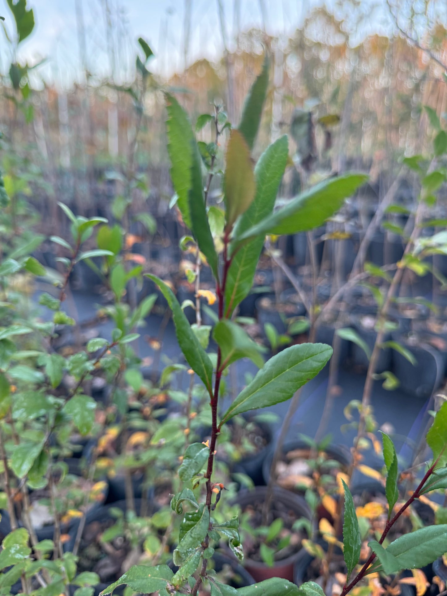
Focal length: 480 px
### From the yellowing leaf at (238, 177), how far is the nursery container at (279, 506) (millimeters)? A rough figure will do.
about 786 mm

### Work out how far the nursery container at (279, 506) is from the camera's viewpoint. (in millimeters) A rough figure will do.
about 864 mm

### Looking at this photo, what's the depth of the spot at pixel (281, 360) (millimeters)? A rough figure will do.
about 271 mm

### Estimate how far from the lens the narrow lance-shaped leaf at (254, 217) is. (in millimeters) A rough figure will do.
about 246 mm

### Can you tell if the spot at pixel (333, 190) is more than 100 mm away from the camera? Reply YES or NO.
YES

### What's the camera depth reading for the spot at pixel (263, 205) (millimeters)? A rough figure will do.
about 246 mm

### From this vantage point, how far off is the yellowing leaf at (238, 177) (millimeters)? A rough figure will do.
about 216 mm

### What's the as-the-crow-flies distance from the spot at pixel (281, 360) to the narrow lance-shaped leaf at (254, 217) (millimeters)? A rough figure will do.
about 83 mm

